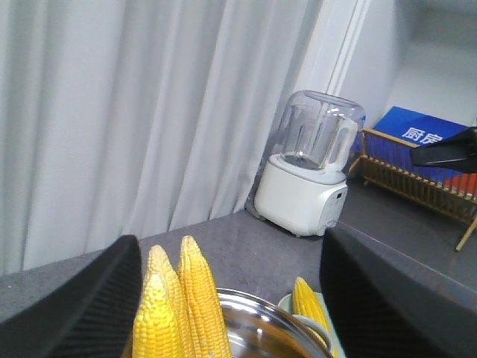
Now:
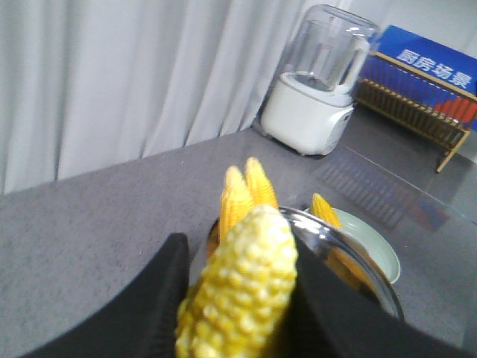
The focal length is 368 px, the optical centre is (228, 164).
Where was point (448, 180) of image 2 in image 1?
[472, 259]
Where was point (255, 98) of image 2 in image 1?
[245, 179]
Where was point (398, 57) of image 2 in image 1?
[403, 135]
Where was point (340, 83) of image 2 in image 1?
[330, 161]
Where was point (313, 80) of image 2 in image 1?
[302, 160]
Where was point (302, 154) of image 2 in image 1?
[297, 236]
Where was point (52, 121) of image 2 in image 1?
[17, 209]
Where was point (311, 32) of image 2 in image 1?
[294, 115]
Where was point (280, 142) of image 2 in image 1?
[275, 224]
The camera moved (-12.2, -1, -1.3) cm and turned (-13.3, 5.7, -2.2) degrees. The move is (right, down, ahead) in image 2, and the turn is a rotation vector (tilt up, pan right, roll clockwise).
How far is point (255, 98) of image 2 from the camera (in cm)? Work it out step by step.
In image 1: (245, 179)
Lens distortion: small
Without the rotation = (245, 179) rotated by (13.3, -5.7, 2.2) degrees = (209, 93)
Disparity in x = 209 - 255 = -46 px
Pixels from centre = 209 - 228 = -19 px
Depth = (focal length · move right - pixels from centre · move ahead) / disparity = (368 · (-12.2) - (-19) · (-1.3)) / (-46) = (-4489.6 - 24.7) / (-46) = -4514.3 / (-46) = 98.1 cm
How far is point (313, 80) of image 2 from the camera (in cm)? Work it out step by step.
In image 1: (302, 160)
Lens distortion: small
Without the rotation = (302, 160) rotated by (13.3, -5.7, 2.2) degrees = (268, 76)
Disparity in x = 268 - 313 = -45 px
Pixels from centre = 268 - 228 = 40 px
Depth = (focal length · move right - pixels from centre · move ahead) / disparity = (368 · (-12.2) - 40 · (-1.3)) / (-45) = (-4489.6 - (-52)) / (-45) = -4437.6 / (-45) = 98.6 cm
